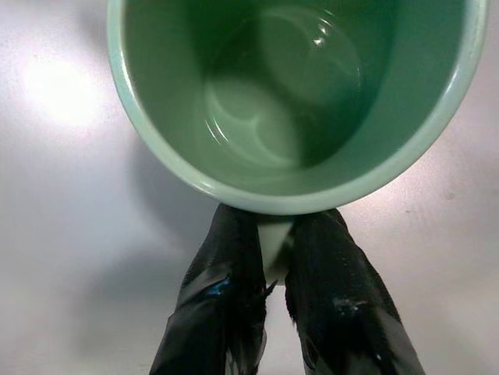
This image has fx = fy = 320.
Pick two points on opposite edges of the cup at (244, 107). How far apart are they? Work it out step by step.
True size: about 6.7 cm
Opposite edges: (124, 107), (457, 107)
Apparent size = 457 - 124 = 333 px
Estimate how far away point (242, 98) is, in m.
0.12
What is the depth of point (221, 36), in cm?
12.0
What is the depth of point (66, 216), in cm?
16.7
